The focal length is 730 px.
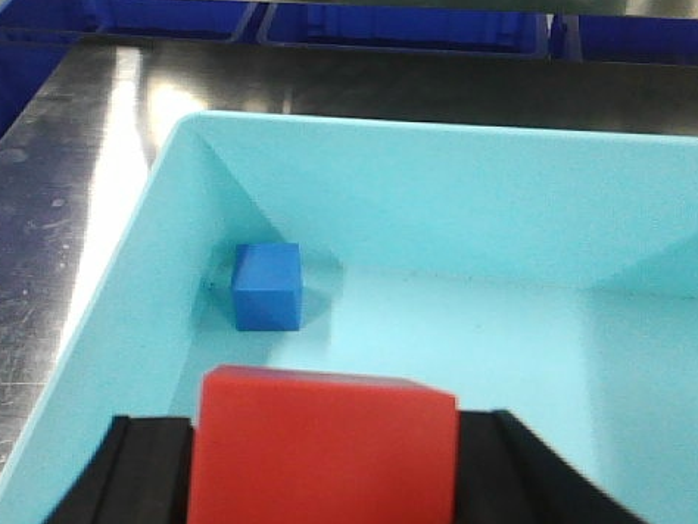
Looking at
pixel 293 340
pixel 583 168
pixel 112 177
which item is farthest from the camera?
pixel 112 177

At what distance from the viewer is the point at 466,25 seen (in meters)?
1.258

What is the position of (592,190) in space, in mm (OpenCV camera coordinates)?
(121, -36, 371)

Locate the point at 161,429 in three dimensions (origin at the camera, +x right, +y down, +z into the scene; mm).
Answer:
(-26, 23, 100)

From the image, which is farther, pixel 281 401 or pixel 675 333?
pixel 675 333

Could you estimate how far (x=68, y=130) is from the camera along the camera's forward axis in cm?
52.8

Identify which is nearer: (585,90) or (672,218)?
(672,218)

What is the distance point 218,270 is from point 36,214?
0.136m

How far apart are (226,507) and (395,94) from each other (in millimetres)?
491

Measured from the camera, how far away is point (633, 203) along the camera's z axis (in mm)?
374

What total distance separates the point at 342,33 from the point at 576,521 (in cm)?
128.6

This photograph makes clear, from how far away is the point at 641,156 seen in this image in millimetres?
355

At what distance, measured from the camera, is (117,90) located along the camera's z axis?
56.4 cm

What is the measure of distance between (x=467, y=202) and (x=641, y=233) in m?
0.090

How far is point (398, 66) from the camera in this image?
0.581 metres

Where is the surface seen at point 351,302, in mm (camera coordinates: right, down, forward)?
(1, 23, 409)

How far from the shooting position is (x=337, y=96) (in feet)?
1.816

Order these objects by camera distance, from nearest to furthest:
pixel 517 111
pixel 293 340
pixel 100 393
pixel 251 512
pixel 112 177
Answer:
pixel 251 512 → pixel 100 393 → pixel 293 340 → pixel 112 177 → pixel 517 111

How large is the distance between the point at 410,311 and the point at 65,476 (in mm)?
202

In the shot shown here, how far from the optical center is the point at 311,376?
0.101m

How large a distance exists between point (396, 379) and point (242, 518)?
3.0cm

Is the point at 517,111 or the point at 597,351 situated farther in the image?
the point at 517,111

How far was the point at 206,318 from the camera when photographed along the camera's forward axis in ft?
1.327
